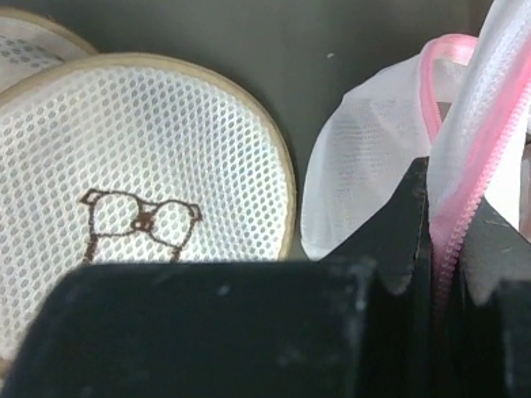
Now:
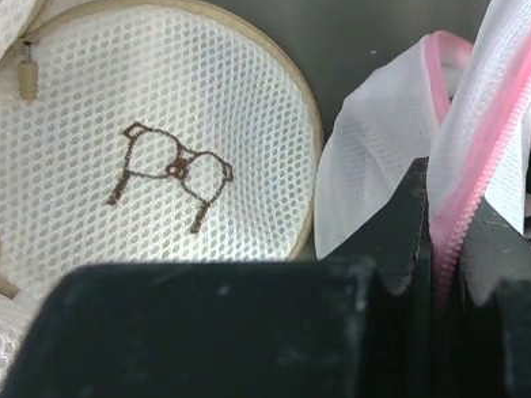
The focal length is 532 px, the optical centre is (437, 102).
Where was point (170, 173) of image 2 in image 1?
[136, 228]
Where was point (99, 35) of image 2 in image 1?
[33, 114]
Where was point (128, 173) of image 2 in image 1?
[95, 236]
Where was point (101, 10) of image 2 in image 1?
[29, 88]
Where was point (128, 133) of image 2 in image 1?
[86, 200]
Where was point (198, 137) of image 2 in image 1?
[157, 189]
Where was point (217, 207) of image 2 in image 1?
[190, 248]
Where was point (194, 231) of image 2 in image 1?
hidden
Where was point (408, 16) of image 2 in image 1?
[362, 10]
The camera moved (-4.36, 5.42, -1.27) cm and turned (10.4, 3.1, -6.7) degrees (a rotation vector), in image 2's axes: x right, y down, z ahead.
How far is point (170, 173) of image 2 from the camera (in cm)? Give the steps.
Same point in image 1: (136, 228)
Lens distortion: small
Without the rotation = (136, 228) rotated by (-10.4, -3.1, 6.7) degrees = (58, 300)
Disparity in y = 300 - 173 = 127 px
Pixels from centre = 300 - 102 = 198 px
Depth = (focal length * move down - pixels from centre * move ahead) / disparity = (532 * 5.42 - 198 * (-1.27)) / 127 = (2883.44 - (-251.46)) / 127 = 3134.9 / 127 = 24.7 cm
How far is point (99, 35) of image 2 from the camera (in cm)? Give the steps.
Same point in image 1: (33, 114)
Lens distortion: too large to triangulate
Depth ≈ 23.3 cm
